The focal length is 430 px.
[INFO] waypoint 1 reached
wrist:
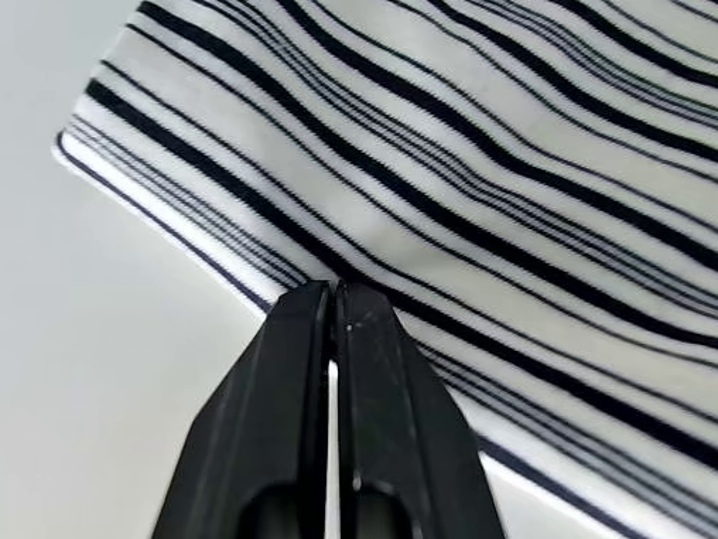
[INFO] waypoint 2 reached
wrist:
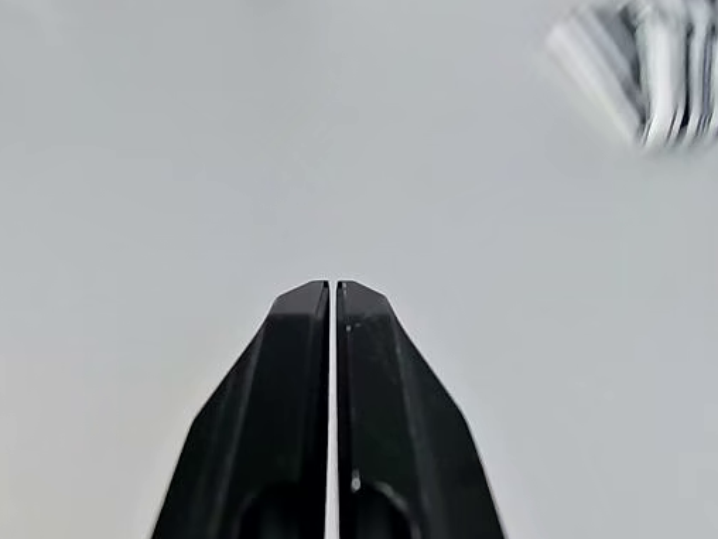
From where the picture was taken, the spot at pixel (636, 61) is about 235 mm away.
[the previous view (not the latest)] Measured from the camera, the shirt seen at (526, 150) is 102 mm away.
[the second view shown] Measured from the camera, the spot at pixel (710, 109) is 211 mm away.
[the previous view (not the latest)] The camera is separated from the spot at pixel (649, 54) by 111 mm.
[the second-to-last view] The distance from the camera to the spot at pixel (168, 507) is 52 mm.
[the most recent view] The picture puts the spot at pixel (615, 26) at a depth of 256 mm.
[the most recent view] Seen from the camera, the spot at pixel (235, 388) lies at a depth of 63 mm.
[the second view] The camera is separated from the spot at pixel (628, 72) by 230 mm.
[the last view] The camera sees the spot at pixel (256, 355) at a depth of 66 mm.
